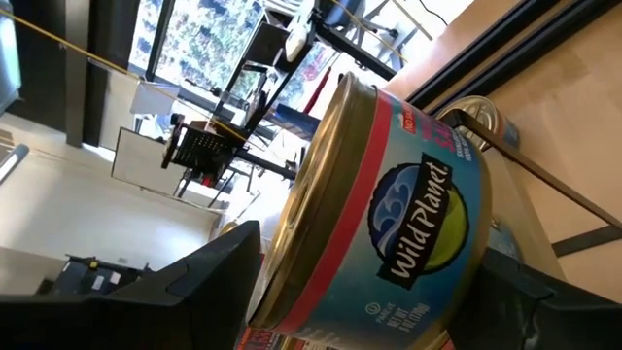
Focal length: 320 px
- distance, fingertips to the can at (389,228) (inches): 1.6
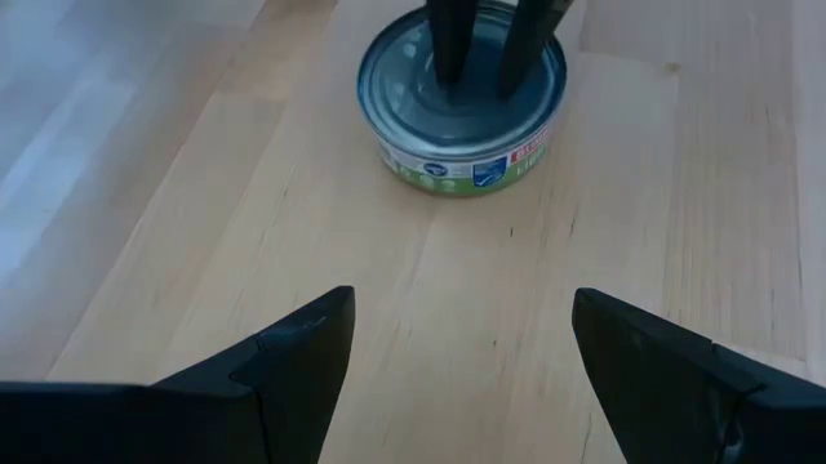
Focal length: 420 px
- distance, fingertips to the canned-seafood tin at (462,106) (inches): 3.4
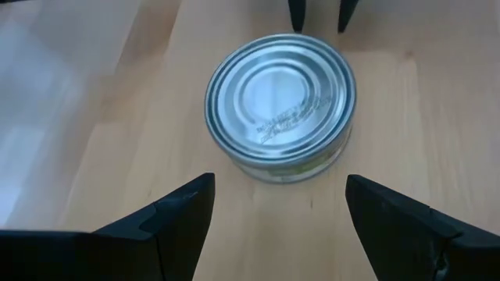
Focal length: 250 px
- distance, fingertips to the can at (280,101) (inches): 1.8
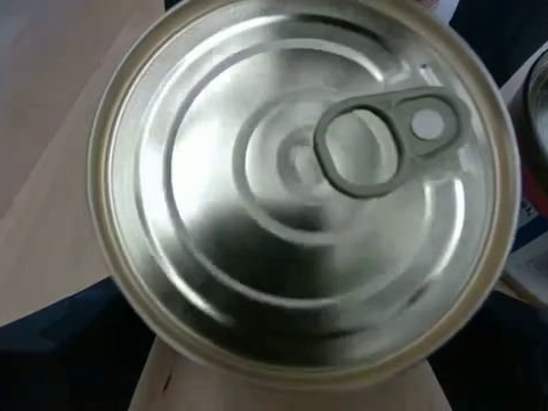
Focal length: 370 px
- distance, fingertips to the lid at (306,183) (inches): 1.8
